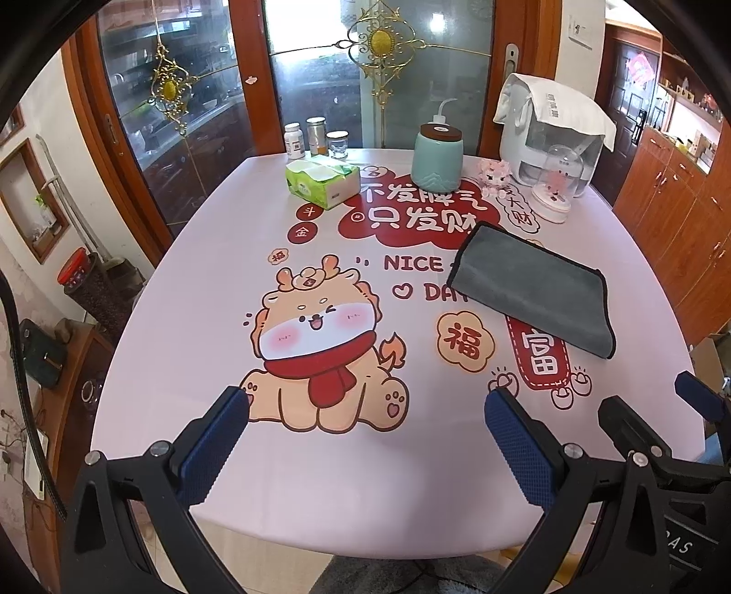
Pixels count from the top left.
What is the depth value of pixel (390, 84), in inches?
23.2 in
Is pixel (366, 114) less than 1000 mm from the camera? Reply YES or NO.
YES
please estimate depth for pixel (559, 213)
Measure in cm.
48.7 cm
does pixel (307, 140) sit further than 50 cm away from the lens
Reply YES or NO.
YES
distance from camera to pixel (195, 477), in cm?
6.2 cm
